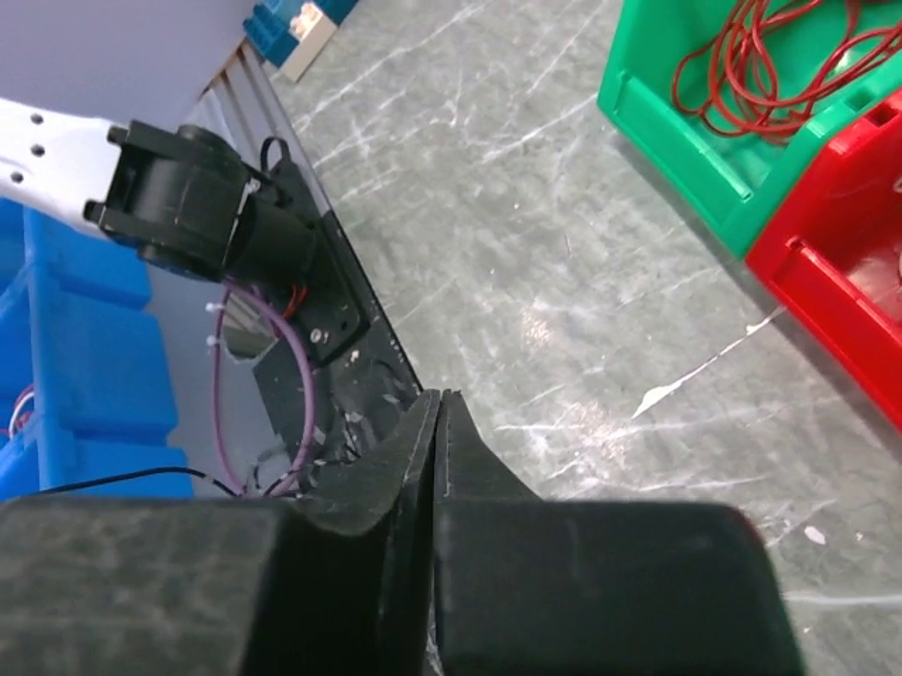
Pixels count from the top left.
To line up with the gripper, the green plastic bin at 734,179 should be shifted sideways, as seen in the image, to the left.
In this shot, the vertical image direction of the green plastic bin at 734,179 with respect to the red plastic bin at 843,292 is up.
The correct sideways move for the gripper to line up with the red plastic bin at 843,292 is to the right.
